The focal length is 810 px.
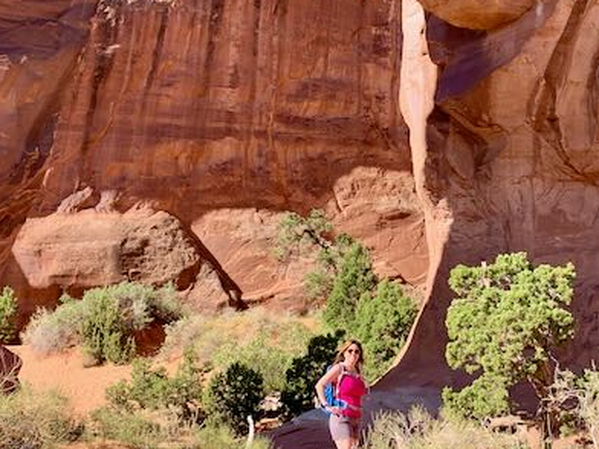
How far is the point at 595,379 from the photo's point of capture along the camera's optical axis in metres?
8.16

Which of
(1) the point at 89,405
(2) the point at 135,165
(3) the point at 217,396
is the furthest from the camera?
(2) the point at 135,165

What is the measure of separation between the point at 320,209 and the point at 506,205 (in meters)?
9.81

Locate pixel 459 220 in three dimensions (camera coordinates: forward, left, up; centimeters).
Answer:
(1187, -234, 6)

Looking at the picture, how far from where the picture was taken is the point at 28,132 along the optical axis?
5993 millimetres

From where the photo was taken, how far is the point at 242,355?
1337 centimetres

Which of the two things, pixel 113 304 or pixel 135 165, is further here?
pixel 135 165

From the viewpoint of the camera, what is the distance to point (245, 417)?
35.6ft

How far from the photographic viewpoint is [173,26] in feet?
64.5

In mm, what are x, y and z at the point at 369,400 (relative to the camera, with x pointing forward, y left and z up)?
(11170, -946, -2390)

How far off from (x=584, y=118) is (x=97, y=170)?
1285cm

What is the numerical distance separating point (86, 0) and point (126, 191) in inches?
567

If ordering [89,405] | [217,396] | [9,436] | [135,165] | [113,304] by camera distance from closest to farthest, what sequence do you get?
[9,436]
[217,396]
[89,405]
[113,304]
[135,165]

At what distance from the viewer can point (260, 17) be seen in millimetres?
20285

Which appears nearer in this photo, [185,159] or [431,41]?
[431,41]

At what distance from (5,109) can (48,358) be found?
12.0 meters

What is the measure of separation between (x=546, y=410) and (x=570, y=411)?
1.20ft

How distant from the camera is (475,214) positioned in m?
11.8

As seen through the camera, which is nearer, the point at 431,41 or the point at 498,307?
the point at 498,307

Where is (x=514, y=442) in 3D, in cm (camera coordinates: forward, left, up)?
(580, -151, -153)

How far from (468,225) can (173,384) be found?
475cm

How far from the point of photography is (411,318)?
13.6 m

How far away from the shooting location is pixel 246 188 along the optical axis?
21128 millimetres
